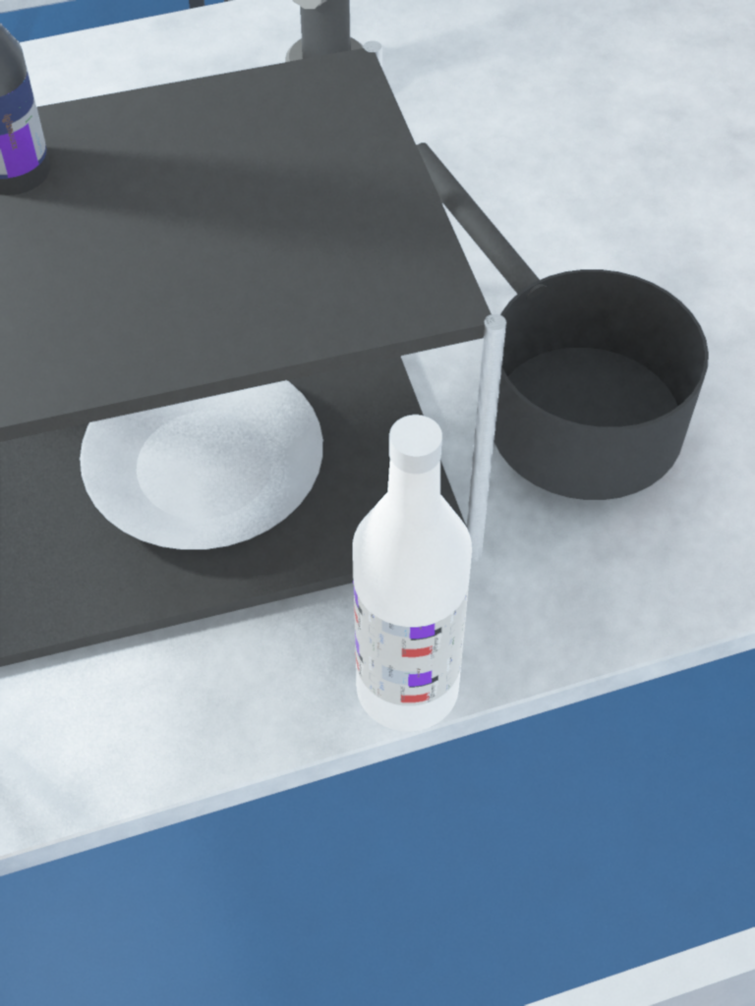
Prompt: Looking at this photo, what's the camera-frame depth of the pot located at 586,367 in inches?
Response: Approximately 48.9in

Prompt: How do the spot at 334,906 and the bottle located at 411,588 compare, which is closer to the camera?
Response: The bottle located at 411,588

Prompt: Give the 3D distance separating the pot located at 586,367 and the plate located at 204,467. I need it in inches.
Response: Approximately 13.5in

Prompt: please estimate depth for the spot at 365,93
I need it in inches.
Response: Approximately 41.2in

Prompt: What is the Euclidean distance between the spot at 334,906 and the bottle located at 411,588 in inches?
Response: Approximately 36.9in

